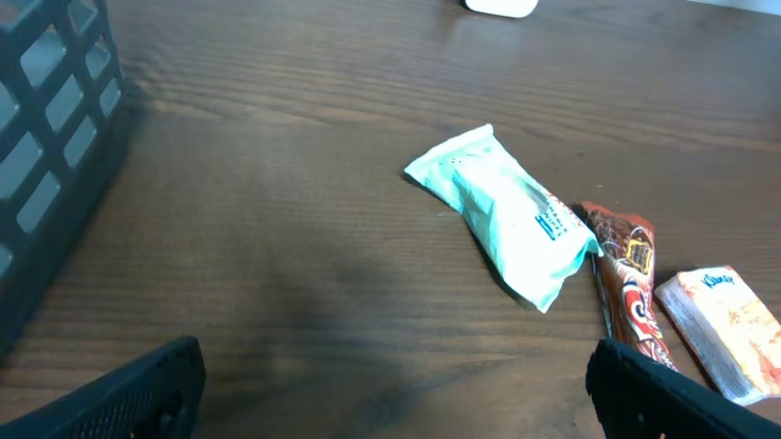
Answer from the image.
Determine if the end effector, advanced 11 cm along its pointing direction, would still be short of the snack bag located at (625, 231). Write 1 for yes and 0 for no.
1
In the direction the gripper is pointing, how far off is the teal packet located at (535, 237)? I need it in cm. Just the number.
13.1
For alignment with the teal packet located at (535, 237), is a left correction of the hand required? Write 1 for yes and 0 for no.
0
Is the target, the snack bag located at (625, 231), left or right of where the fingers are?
right
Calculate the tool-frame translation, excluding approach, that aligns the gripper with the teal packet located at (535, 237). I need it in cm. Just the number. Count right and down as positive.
(8.3, 3.7)
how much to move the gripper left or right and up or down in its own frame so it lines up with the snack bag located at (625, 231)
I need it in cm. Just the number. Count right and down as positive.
(15.0, 4.6)
